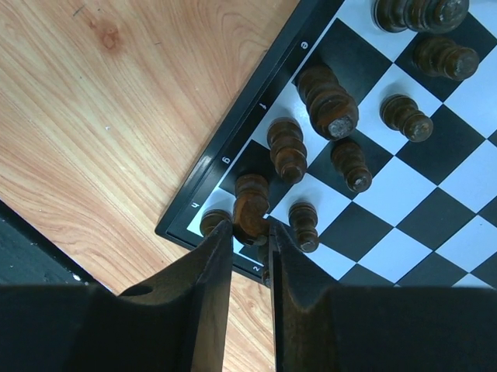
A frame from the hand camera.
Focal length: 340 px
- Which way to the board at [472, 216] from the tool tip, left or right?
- Right.
